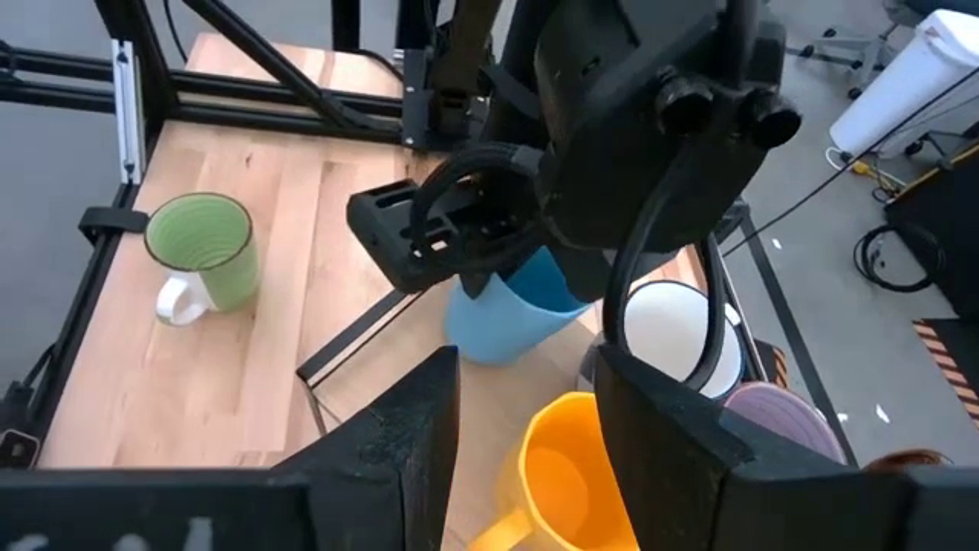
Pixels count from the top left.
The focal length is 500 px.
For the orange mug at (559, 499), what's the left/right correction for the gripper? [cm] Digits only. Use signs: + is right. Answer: +4
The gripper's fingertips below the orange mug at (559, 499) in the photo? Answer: No
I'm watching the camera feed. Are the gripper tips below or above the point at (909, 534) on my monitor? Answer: Above
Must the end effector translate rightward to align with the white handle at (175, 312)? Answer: No
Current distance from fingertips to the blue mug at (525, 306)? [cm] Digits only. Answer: 21
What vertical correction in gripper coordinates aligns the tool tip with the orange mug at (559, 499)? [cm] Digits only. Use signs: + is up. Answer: -21
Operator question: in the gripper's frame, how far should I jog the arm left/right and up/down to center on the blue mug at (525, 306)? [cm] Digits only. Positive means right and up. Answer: +2, -7
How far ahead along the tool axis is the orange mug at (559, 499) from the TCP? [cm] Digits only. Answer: 17
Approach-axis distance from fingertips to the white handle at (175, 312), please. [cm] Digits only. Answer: 30
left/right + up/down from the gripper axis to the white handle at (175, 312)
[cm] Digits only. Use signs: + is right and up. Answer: -29, -13
